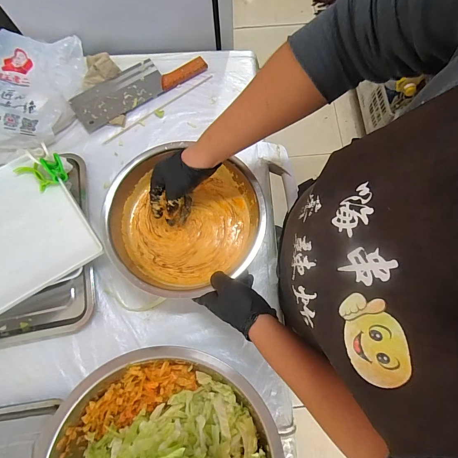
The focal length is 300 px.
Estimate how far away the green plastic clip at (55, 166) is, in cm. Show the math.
Edge pixels: (47, 155), (65, 182)
True size ≈ 5.9 cm
Size in the image = √((65 − 47)² + (182 − 155)²) = 32 px
Distance from the camera = focal length × true size / size in the image = 300 × 5.9 / 32 = 55.3 cm
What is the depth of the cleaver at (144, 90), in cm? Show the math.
Edge pixels: (80, 122), (201, 57)
True size ≈ 32.0 cm
Size in the image = √((201 − 80)² + (122 − 57)²) = 137 px
Distance from the camera = focal length × true size / size in the image = 300 × 32.0 / 137 = 70.1 cm
